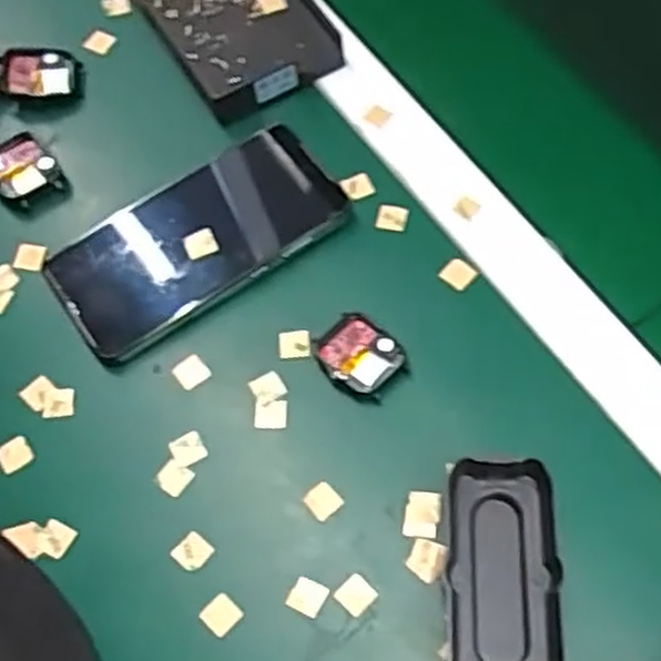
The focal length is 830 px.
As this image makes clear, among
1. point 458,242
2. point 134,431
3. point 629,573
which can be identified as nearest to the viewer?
point 629,573

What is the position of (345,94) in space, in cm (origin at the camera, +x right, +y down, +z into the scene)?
(1.1, -14.7, 54.0)

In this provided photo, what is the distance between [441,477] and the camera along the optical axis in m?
0.413

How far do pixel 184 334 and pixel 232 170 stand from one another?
107 mm

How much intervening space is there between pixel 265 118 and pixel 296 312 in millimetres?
135

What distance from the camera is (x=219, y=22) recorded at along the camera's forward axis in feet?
1.814

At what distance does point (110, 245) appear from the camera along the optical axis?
485 mm

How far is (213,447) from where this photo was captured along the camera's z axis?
17.05 inches

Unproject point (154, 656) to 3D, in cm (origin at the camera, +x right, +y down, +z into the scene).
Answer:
(-8.4, 15.5, 39.0)

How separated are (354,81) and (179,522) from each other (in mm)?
298

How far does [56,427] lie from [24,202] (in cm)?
14.4

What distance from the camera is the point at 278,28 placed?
0.547 metres

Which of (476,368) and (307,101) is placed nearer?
(476,368)

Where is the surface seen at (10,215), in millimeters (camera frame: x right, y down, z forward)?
(-185, -65, 510)

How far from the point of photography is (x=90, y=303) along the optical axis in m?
0.474

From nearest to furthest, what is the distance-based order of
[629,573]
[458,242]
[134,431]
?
[629,573] < [134,431] < [458,242]

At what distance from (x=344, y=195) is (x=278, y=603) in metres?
0.234

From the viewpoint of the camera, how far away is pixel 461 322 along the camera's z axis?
1.503 ft

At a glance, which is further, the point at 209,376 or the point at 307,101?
the point at 307,101

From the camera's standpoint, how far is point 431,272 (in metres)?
0.471

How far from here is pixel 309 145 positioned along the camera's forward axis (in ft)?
1.662

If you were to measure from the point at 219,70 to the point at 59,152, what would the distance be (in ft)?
0.357

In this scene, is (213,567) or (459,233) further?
(459,233)
